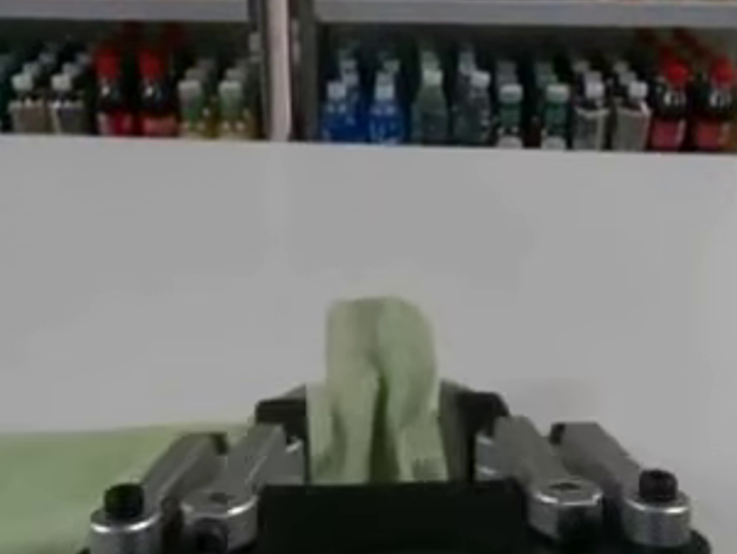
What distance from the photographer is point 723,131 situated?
4.584 feet

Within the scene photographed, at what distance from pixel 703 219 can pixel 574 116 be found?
950 mm

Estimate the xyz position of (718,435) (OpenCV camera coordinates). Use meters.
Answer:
(0.144, 0.065, 0.328)

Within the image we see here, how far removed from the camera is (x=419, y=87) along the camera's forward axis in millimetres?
1394

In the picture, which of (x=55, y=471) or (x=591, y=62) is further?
(x=591, y=62)

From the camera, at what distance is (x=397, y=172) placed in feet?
1.795

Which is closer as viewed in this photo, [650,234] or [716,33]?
[650,234]

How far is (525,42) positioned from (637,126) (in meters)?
0.325

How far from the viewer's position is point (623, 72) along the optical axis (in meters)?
1.467

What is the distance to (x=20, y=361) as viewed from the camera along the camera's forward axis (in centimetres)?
36.8

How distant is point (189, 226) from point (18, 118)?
3.615ft

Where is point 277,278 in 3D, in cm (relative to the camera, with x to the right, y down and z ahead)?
(-4.7, 0.1, 43.0)

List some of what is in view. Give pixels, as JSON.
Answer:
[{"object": "shirt", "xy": [380, 354]}]

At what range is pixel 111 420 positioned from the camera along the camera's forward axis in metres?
0.334

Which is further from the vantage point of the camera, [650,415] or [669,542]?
[650,415]

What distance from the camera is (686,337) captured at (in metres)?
0.388

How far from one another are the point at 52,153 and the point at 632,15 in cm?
103.5

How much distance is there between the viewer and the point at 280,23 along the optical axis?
1.261 m
